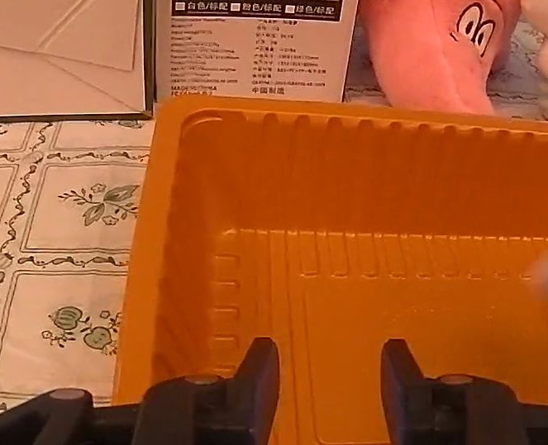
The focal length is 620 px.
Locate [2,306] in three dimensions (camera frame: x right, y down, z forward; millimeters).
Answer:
(-135, 42, 282)

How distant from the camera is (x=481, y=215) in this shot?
12.89 inches

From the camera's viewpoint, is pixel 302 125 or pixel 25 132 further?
pixel 25 132

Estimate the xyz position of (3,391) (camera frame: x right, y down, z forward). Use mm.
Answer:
(-121, 75, 249)

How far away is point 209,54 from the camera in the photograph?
401 mm

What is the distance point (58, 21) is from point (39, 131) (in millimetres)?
75

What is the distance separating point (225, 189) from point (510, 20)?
0.264 metres

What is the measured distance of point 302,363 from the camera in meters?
0.274

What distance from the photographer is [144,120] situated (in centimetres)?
40.2

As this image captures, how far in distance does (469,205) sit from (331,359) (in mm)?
118

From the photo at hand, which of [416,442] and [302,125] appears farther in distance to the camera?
[302,125]

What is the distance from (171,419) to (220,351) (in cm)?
18.9

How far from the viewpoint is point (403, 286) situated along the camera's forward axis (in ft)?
1.014

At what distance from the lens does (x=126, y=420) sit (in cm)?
9.4

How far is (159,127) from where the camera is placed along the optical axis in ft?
0.916

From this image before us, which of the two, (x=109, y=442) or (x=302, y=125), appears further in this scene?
(x=302, y=125)

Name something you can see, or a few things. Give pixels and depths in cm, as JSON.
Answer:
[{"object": "orange tray", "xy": [176, 210], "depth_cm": 25.5}]

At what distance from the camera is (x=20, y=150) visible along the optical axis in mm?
368
